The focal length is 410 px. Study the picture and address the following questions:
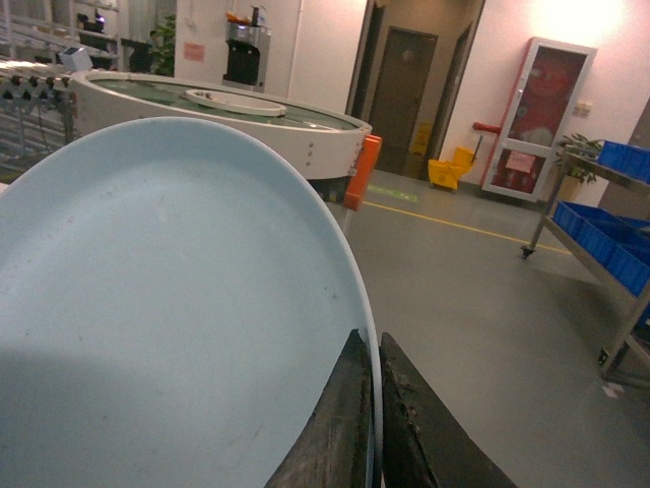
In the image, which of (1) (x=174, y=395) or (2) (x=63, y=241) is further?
(2) (x=63, y=241)

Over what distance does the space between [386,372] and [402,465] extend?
0.02m

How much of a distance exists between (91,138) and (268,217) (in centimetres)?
6.9

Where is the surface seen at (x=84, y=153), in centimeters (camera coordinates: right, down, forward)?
(-8.5, -3.5, 14.1)

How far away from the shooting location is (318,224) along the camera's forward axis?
0.11 meters

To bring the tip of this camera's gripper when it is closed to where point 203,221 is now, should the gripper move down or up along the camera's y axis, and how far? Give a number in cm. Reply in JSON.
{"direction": "up", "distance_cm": 3.4}

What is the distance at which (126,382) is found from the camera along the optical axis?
0.13 meters

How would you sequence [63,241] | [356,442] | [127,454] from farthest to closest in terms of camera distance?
[63,241], [127,454], [356,442]

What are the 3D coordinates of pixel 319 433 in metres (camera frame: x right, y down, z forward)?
(-0.002, 0.030, 0.067)

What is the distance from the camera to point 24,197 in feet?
0.47

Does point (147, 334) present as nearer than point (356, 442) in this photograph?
No

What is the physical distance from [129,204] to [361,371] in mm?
111

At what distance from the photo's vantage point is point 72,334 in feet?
0.45

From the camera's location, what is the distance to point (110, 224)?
0.15 metres

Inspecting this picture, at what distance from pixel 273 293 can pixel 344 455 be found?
0.215 feet

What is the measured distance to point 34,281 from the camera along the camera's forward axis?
0.14 metres

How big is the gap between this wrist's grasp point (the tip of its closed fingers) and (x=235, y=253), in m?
0.06

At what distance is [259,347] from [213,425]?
25 millimetres

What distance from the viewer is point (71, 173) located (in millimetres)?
143

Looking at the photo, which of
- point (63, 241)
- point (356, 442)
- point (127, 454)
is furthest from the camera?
point (63, 241)

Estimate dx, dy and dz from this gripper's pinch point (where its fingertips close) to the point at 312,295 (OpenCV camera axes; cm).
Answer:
(-1.4, -1.1, 1.0)

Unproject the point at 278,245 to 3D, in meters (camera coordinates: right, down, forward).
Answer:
(-0.016, -0.002, 0.125)

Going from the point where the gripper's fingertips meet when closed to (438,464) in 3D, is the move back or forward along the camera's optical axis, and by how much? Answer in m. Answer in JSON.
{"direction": "back", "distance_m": 0.039}

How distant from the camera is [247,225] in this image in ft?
0.43

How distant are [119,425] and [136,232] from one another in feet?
0.21

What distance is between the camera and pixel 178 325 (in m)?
0.13
